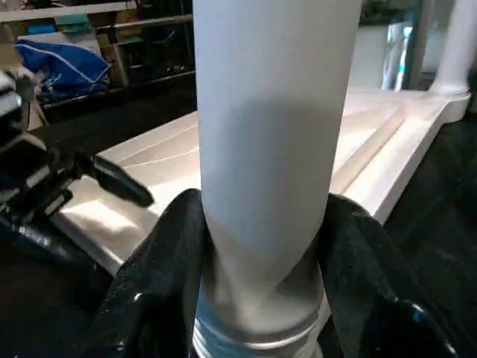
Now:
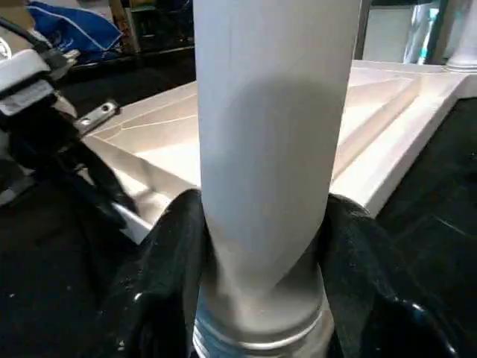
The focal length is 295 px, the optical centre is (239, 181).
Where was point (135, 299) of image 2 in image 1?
on the gripper
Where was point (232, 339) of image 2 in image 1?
moved
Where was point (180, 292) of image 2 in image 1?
on the gripper
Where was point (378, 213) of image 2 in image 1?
hidden
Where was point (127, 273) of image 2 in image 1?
on the gripper
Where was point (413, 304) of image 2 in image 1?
on the gripper
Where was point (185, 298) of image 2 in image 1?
on the gripper
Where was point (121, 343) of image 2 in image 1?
on the gripper
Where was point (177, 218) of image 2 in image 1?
on the gripper
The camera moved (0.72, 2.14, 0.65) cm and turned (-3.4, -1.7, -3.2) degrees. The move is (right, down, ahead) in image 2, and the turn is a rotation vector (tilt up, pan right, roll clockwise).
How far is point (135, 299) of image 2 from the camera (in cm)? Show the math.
In image 1: it moves with the camera, so can't triangulate
Estimated depth ≈ 4.4 cm
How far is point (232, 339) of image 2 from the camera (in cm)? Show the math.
In image 1: it moved, so can't triangulate
Estimated depth ≈ 7.7 cm
